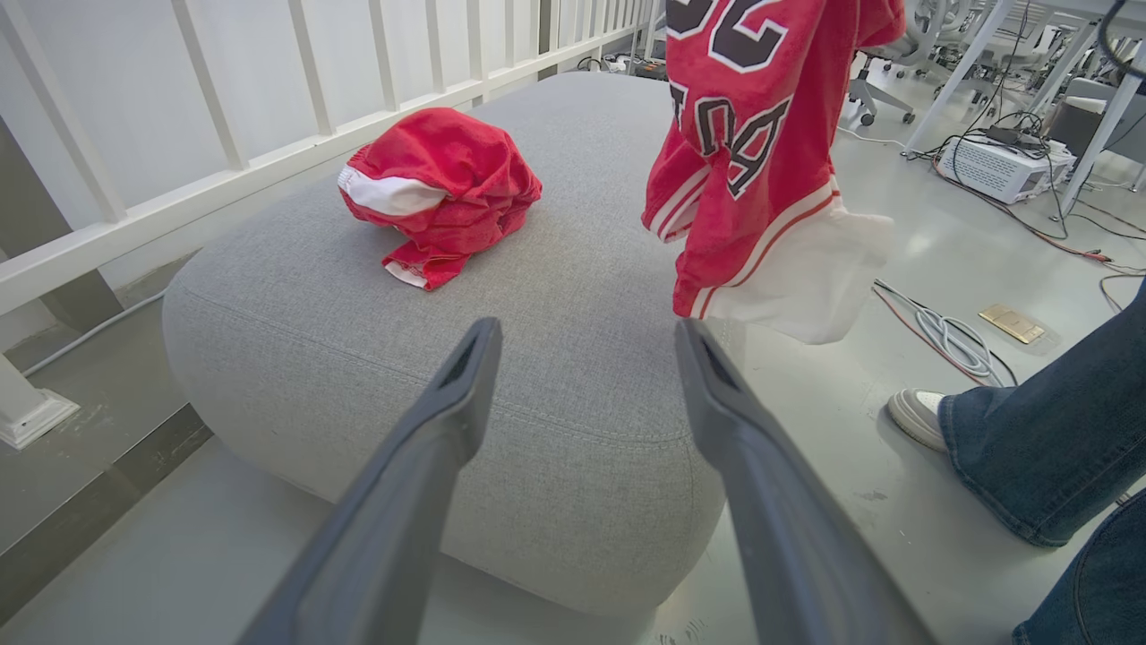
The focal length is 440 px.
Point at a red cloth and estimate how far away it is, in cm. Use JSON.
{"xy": [459, 189], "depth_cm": 32.8}
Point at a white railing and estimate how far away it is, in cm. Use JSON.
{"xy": [591, 23], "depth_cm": 197.2}
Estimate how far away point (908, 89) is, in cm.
272.6
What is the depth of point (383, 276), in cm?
36.8
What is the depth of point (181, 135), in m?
0.680
